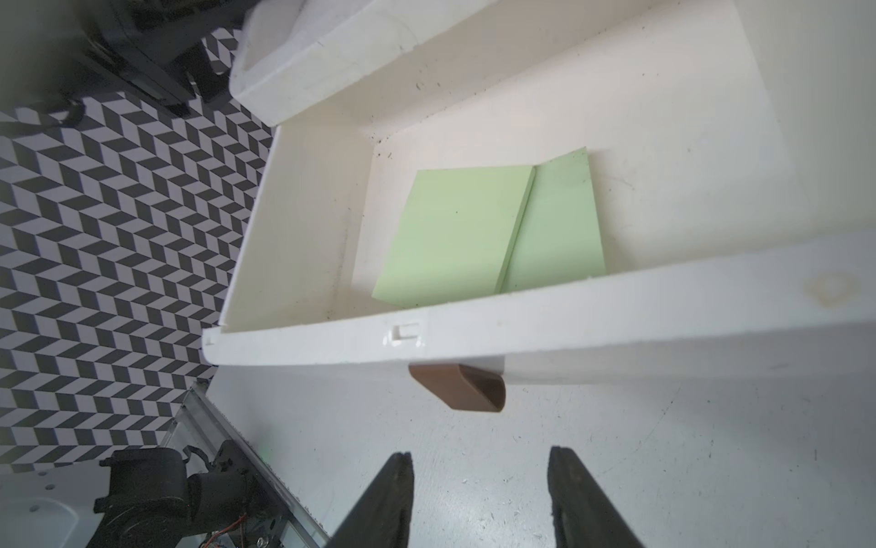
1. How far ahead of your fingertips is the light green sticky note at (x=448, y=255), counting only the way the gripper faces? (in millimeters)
approximately 73 millimeters
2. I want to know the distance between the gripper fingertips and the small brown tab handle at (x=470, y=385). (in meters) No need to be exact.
approximately 0.02 meters
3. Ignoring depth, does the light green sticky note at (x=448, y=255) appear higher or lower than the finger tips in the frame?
higher
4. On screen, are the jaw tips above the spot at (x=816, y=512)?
yes
